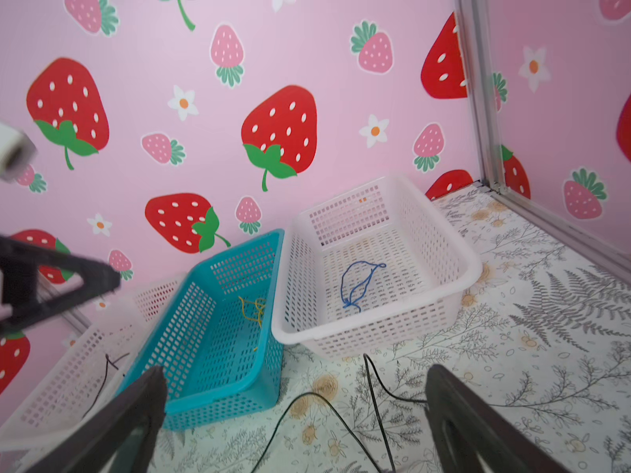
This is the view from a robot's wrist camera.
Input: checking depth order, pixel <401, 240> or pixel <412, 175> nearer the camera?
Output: Pixel <401, 240>.
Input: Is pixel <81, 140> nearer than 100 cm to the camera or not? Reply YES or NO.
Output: YES.
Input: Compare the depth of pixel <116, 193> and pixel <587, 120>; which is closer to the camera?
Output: Pixel <587, 120>.
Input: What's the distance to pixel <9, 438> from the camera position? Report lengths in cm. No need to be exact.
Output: ~42 cm.
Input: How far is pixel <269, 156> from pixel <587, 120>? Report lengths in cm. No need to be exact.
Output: ~51 cm.
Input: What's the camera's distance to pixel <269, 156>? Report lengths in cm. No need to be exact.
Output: ~60 cm.
